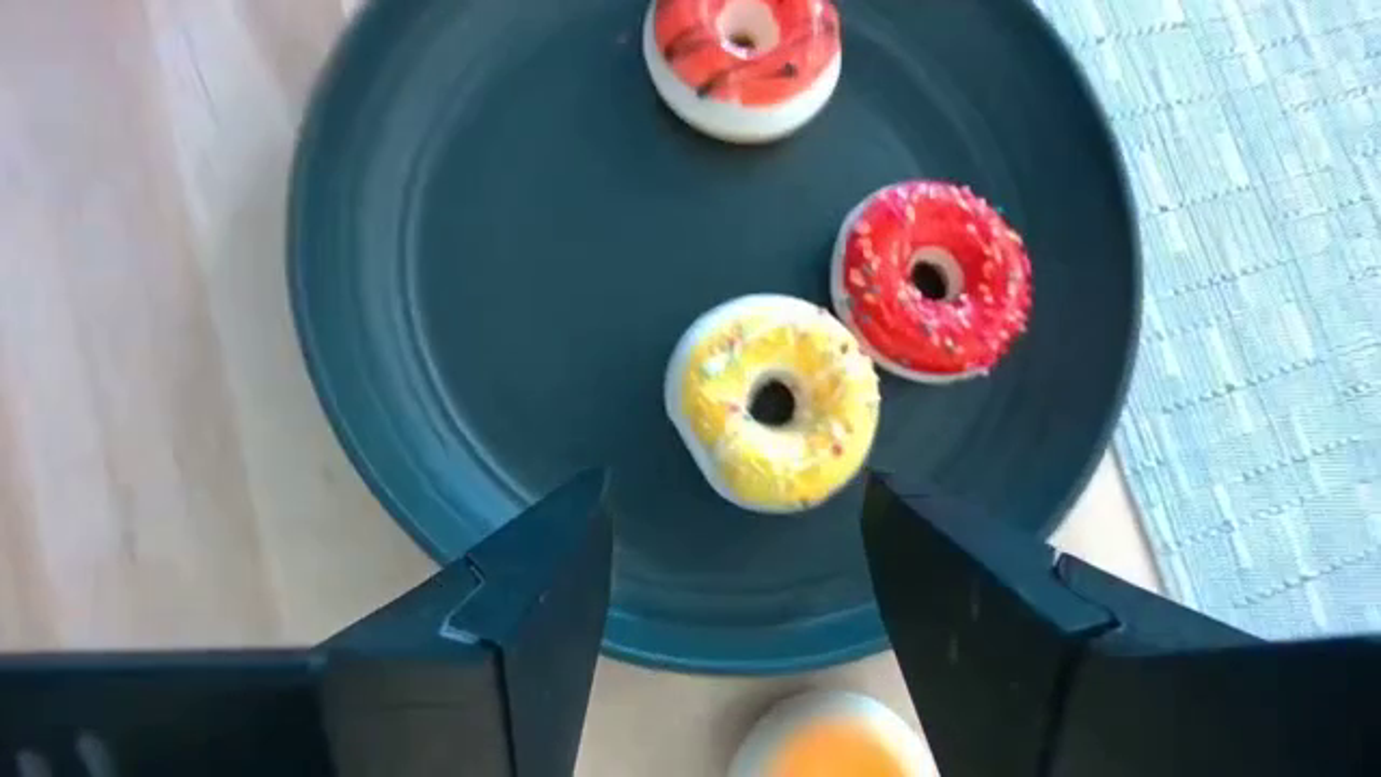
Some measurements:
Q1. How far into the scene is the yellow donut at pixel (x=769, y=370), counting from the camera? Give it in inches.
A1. 6.1 in

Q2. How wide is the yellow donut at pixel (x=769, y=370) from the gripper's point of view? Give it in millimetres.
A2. 43 mm

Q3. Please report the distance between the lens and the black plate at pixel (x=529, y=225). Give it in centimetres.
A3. 16.8 cm

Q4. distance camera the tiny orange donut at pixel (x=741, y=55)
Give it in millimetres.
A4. 167 mm

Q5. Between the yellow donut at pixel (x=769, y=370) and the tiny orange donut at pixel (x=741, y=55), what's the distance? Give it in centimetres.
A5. 7.7 cm

